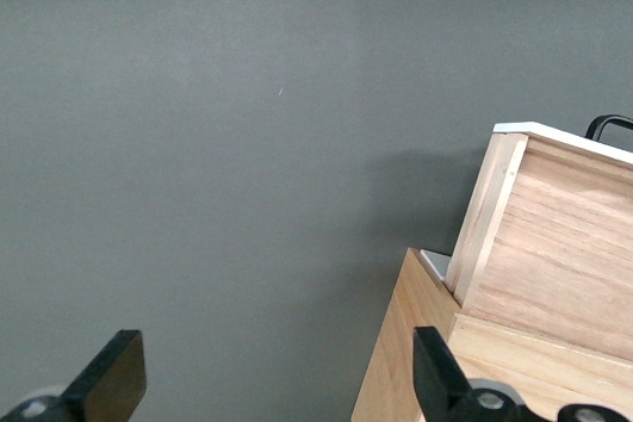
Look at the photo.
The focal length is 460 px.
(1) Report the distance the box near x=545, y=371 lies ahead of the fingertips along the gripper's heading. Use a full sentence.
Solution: The remaining forward travel before the fingers are even with the box near x=545, y=371 is 21.9 cm.
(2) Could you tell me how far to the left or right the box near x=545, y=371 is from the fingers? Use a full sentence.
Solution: Lining my fingers up with the box near x=545, y=371 takes a sideways move of 21.2 cm right.
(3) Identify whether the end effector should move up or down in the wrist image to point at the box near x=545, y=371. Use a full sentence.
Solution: To point right at the box near x=545, y=371, the image-frame shift for the gripper is down.
